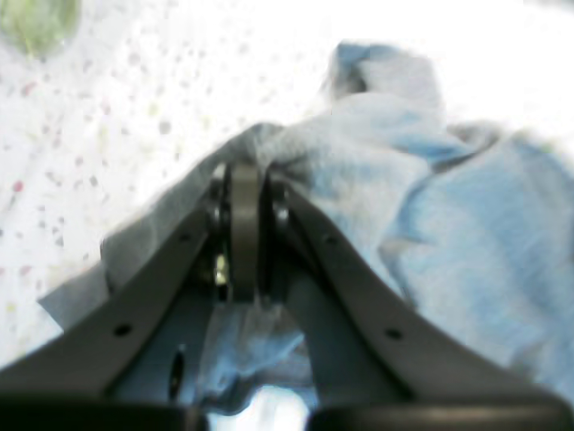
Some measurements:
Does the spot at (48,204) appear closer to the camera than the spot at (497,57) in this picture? Yep
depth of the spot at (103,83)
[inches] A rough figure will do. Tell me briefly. About 12 inches from the camera.
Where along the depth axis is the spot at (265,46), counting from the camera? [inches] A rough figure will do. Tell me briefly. 13 inches from the camera.
